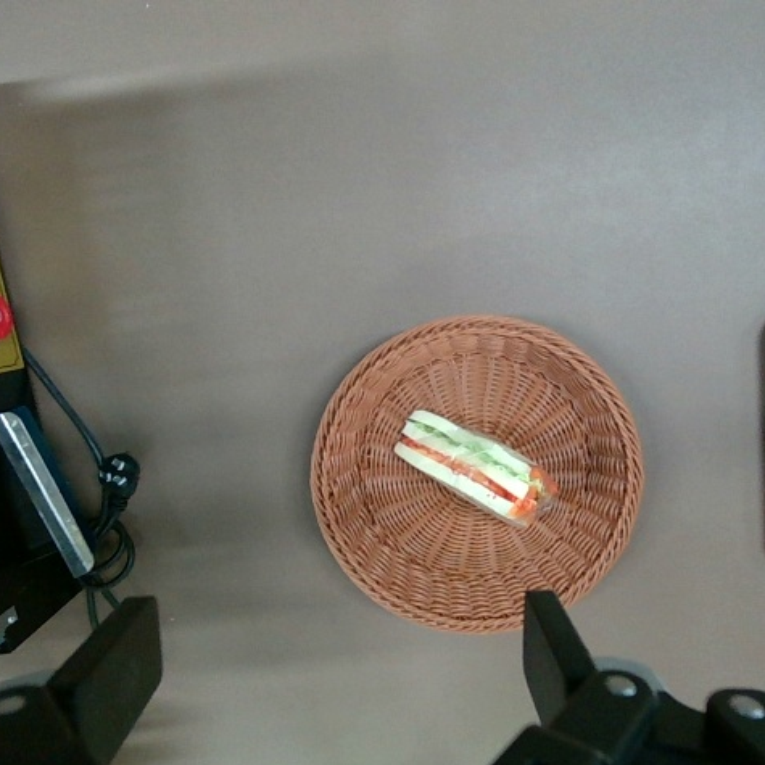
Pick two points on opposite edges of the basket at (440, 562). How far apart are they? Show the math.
True span ≈ 29.1 cm
Edge pixels: (329, 547), (621, 400)
Apparent span = √((621 - 329)² + (547 - 400)²) = 327 px
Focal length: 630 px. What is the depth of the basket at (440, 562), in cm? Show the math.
Distance from the camera = focal length × true span / apparent span = 630 × 29.1 / 327 = 56.1 cm
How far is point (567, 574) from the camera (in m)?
0.583
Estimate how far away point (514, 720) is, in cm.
65.9
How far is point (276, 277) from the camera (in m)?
0.580
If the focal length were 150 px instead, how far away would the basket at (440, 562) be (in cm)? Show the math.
Distance from the camera = focal length × true span / apparent span = 150 × 29.1 / 327 = 13.3 cm
